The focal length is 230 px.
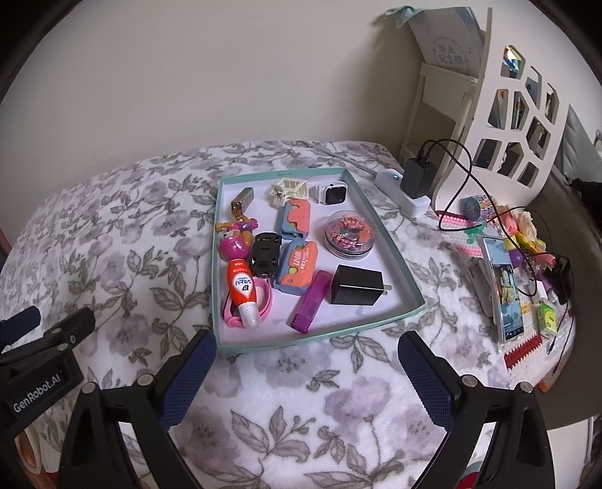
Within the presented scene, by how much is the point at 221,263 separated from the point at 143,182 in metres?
0.35

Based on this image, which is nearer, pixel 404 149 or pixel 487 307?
pixel 487 307

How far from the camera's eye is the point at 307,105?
48.2cm

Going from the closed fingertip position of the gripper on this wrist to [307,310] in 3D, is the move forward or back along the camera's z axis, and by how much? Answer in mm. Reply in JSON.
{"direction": "forward", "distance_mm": 114}

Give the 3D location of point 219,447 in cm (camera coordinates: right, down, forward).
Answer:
(-8.1, 17.2, 15.8)

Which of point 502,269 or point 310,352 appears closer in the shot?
point 310,352

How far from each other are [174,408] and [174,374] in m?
0.01

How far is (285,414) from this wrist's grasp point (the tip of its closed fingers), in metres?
0.12

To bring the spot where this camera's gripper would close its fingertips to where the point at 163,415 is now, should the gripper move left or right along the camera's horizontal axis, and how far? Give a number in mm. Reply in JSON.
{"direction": "left", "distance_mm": 48}

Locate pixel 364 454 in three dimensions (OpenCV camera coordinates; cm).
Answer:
(5.7, 18.1, 16.1)

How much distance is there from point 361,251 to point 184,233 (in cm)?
25.8

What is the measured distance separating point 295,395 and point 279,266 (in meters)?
0.14

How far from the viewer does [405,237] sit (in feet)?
1.11

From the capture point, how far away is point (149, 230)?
32.2 cm

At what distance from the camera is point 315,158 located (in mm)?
470

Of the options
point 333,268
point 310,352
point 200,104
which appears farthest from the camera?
point 200,104

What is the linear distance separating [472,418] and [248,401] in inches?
7.88

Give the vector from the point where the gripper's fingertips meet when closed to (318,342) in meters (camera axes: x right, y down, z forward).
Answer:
(0.013, 0.045, 0.106)

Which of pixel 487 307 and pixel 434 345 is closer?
pixel 434 345

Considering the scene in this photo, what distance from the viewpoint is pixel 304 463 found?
6.12 inches

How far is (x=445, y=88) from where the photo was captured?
0.33 m

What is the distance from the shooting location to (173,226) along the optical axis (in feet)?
1.08

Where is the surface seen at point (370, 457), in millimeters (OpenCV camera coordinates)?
(62, 185, 158)

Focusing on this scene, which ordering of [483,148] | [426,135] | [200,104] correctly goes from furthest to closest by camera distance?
1. [426,135]
2. [200,104]
3. [483,148]

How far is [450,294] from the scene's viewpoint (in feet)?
0.91

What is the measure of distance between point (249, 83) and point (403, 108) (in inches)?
16.41

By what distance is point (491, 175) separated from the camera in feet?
1.19
